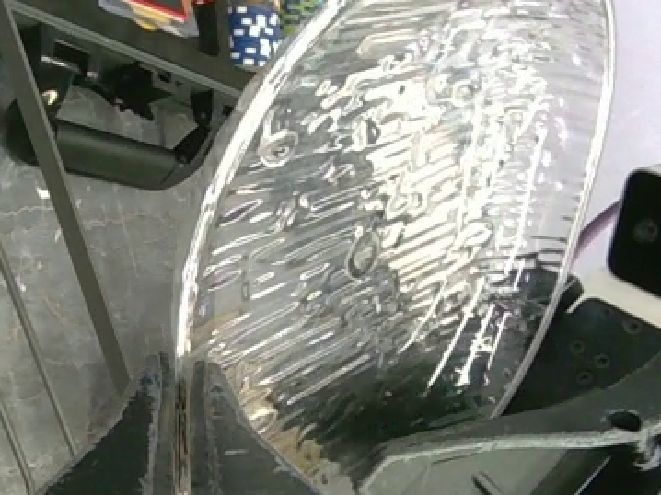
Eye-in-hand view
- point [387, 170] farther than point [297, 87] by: 3 centimeters
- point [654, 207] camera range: 28 centimeters
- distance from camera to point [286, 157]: 16 centimeters
